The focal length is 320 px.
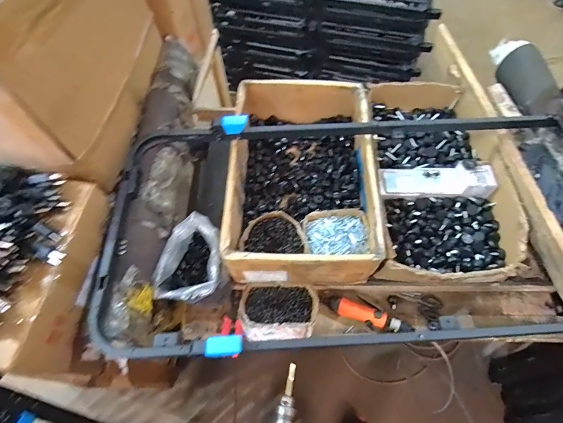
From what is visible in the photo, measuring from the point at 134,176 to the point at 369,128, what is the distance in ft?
1.840

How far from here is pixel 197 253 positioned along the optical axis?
2.631 feet

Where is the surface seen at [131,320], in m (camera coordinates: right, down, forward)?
(-0.286, 0.209, 0.640)

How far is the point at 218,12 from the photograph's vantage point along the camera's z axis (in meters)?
1.613

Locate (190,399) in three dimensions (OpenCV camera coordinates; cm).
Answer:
(-35.9, 74.8, 131.3)

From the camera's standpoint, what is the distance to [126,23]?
2.483 feet

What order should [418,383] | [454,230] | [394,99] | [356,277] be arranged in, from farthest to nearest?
1. [418,383]
2. [394,99]
3. [454,230]
4. [356,277]

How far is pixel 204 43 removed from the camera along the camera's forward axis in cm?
121.6

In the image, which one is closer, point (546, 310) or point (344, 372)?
point (546, 310)

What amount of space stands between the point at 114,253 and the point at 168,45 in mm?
655

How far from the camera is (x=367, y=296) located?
2.715ft

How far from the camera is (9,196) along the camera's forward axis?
0.630 m

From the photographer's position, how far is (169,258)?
2.352 feet

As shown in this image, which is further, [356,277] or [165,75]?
[165,75]

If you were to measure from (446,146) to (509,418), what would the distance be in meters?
1.107

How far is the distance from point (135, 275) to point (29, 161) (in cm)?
31.5

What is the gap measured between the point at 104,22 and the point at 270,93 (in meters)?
0.429

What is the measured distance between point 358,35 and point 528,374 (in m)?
1.524

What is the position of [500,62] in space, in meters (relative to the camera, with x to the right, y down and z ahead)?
(0.702, -0.476, 1.003)

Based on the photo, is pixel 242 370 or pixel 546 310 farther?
pixel 242 370

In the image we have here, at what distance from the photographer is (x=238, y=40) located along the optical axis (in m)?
1.737

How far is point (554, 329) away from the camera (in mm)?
553

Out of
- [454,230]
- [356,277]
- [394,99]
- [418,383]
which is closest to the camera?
[356,277]
